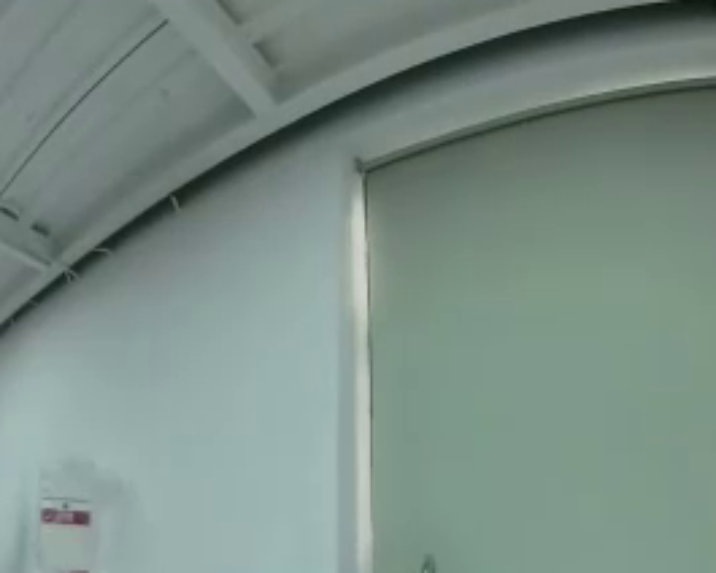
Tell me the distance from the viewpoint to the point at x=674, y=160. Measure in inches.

47.2

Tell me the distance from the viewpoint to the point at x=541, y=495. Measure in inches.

34.0

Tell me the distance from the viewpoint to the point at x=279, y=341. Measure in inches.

51.2

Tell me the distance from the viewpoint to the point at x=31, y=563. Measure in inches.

56.7

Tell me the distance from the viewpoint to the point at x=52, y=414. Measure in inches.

75.2

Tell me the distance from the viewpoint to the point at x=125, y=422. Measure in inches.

59.2

